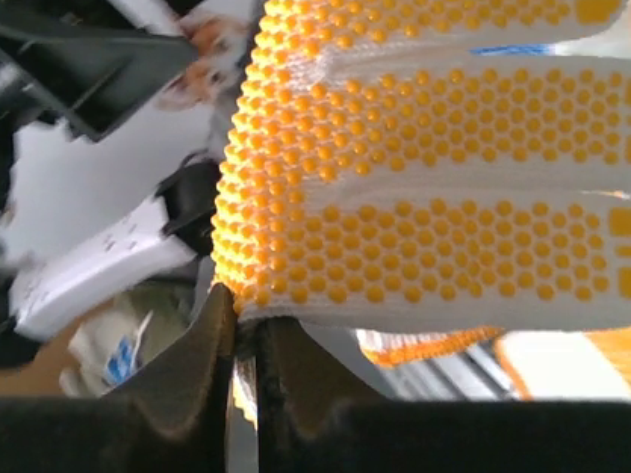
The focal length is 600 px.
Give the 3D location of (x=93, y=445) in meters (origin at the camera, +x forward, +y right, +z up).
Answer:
(0.031, -0.012, -0.011)

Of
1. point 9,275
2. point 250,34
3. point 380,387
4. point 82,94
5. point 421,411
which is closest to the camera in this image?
point 421,411

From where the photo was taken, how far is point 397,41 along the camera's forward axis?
4.73 inches

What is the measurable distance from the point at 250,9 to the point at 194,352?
782 millimetres

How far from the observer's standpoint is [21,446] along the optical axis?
3.0 cm

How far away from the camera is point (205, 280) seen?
0.907m

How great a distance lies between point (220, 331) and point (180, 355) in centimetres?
1.3

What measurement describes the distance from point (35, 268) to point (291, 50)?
557mm

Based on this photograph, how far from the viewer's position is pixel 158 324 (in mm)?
932

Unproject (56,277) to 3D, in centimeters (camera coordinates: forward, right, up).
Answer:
(57.9, -26.1, -4.1)

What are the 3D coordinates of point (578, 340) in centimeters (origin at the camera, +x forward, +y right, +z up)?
(35.8, 15.1, -6.0)

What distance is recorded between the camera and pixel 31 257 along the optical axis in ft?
2.838

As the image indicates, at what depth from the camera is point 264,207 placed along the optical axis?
121mm

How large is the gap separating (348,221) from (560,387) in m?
0.298

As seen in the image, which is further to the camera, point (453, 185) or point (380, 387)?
point (380, 387)

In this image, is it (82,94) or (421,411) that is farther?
(82,94)

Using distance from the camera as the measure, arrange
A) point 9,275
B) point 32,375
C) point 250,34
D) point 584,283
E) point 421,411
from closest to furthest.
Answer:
point 421,411 → point 584,283 → point 9,275 → point 250,34 → point 32,375

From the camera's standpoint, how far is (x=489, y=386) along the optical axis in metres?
0.429

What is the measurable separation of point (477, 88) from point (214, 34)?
0.771 meters

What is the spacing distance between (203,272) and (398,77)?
822 millimetres

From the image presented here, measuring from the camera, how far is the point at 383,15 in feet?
0.395

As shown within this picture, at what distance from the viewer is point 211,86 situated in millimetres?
864
